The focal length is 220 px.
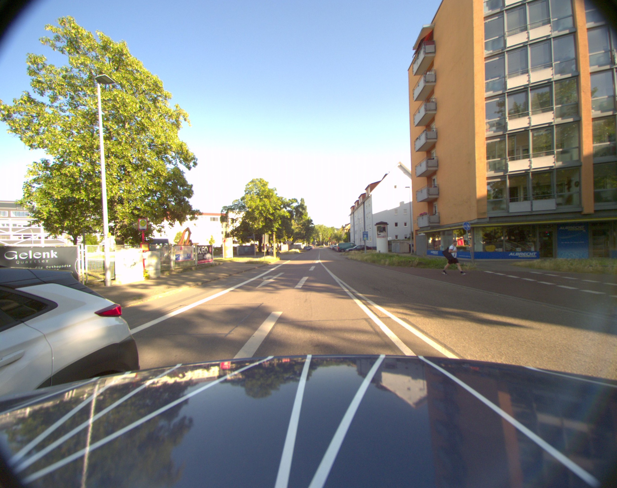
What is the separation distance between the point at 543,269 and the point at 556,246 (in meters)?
5.23

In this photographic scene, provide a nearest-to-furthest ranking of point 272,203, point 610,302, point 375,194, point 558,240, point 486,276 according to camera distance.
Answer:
1. point 610,302
2. point 486,276
3. point 558,240
4. point 272,203
5. point 375,194

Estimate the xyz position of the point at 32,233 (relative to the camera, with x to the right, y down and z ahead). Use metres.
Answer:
(-82.14, -3.74, 64.25)

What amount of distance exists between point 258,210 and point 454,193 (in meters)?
18.7

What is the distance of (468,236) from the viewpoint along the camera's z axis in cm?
1477

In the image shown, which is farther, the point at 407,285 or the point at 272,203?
the point at 272,203

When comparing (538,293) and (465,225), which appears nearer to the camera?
(538,293)

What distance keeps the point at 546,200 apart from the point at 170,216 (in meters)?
26.2

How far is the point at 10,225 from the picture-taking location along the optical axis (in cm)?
6366

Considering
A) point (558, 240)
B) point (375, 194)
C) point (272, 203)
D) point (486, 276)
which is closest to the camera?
point (486, 276)

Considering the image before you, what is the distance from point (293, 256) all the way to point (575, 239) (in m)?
28.3

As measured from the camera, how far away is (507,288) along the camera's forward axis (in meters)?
7.99

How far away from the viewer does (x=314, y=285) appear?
937cm

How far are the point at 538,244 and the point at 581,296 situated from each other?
14897 millimetres

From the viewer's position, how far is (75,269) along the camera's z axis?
8213 mm

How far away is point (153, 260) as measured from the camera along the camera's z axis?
11.4 m

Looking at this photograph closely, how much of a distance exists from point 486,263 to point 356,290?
13.3m

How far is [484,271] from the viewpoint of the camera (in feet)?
39.6

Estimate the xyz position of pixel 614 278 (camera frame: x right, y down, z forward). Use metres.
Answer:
(12.90, 1.36, 9.16)

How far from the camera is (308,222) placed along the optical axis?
2594 inches

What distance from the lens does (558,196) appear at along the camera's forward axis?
14.7 meters

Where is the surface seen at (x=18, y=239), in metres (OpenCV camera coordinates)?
(-84.79, -2.10, 63.13)

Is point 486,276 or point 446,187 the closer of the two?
point 486,276
